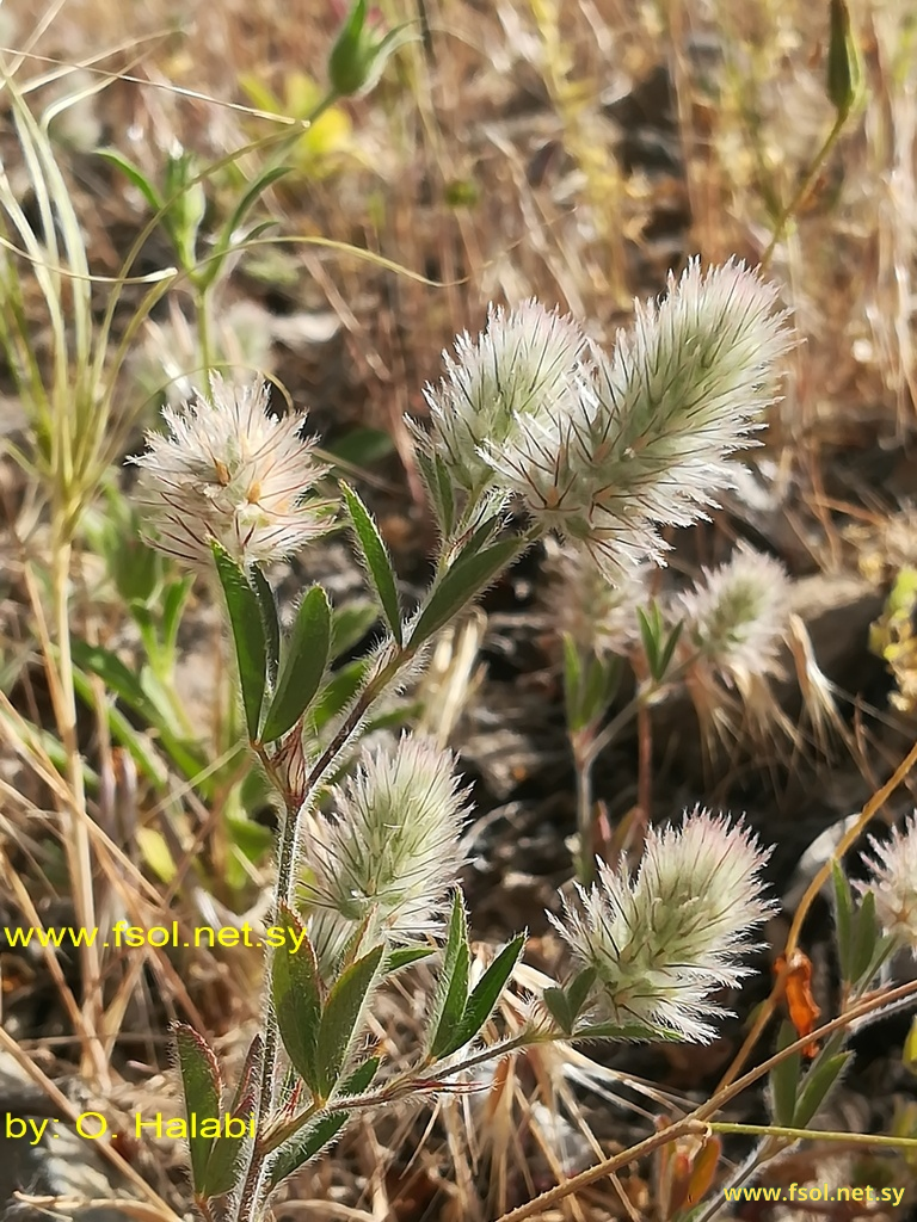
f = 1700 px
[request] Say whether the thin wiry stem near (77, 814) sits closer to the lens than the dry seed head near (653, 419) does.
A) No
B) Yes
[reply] A
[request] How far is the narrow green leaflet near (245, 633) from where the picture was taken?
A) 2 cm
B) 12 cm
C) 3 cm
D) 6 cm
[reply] B
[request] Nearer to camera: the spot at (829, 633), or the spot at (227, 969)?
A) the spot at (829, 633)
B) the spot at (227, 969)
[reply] B
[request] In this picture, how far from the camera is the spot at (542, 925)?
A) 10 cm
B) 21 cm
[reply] B
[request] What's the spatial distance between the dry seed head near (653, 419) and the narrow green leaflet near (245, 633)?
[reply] 3 cm
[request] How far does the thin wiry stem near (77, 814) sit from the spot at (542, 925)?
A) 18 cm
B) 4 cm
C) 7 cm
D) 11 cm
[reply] C
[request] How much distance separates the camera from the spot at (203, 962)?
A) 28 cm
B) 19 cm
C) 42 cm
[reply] B
